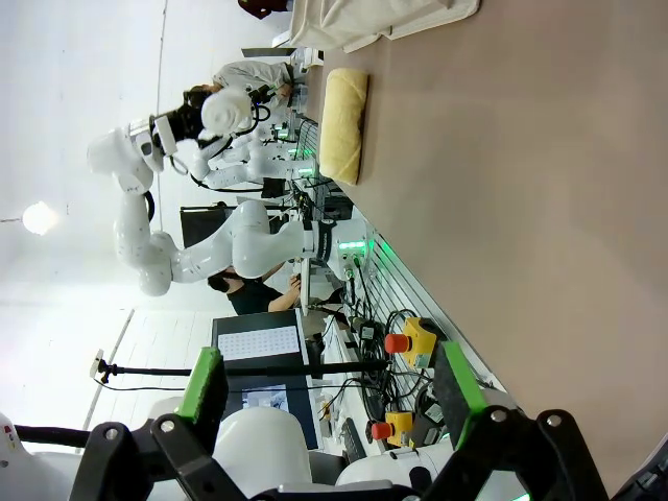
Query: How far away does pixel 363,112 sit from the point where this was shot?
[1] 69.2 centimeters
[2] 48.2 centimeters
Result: 1
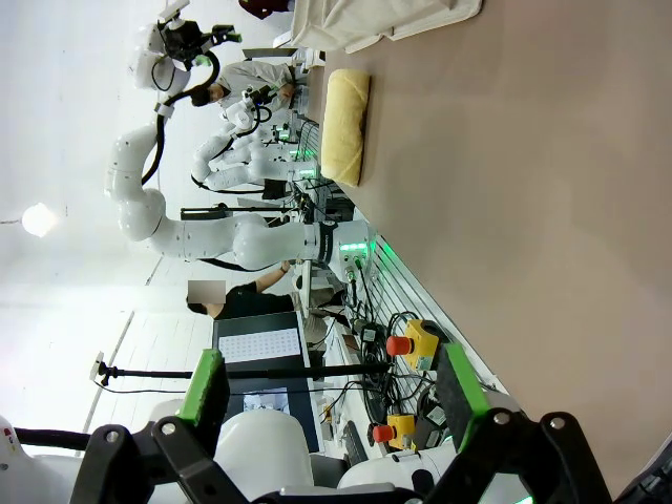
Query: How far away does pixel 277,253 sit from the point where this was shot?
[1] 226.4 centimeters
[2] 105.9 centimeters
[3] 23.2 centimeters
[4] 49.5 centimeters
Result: 2
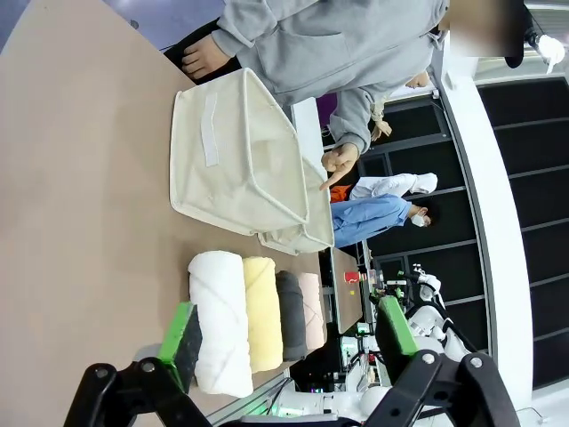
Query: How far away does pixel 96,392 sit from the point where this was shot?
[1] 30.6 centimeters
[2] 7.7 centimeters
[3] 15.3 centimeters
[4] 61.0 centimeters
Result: 2
